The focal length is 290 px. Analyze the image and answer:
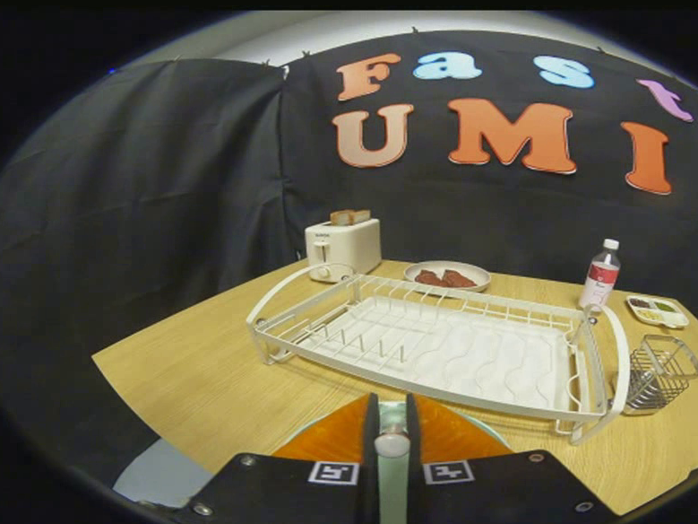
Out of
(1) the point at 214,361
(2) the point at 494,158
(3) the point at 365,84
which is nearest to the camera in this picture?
(1) the point at 214,361

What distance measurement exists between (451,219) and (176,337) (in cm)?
75.0

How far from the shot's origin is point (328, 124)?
3.032ft

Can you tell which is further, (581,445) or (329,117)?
(329,117)

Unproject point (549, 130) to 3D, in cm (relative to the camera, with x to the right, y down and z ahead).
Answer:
(49.8, -42.0, 56.1)

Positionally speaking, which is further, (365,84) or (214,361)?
(365,84)

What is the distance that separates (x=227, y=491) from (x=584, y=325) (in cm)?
42.5

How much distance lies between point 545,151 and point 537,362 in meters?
0.61

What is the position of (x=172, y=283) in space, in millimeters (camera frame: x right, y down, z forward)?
(-605, 64, 873)

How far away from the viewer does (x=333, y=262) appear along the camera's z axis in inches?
26.10

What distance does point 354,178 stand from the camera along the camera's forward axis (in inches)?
36.20

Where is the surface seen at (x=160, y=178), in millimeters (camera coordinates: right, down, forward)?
(-608, -326, 767)

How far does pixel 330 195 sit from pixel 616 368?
95.5 cm

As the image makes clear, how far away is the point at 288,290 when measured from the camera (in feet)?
2.17

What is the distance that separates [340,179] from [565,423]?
3.091 ft

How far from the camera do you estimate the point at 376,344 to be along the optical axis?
0.42 meters

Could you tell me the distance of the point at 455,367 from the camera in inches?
13.51

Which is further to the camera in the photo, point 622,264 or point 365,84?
point 365,84

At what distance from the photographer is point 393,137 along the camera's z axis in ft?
2.67

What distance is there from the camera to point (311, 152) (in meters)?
0.99

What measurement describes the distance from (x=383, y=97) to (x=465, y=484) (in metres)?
1.00

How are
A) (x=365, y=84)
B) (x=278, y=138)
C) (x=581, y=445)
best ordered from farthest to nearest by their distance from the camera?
(x=278, y=138), (x=365, y=84), (x=581, y=445)

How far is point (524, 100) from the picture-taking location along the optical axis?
1.874 ft
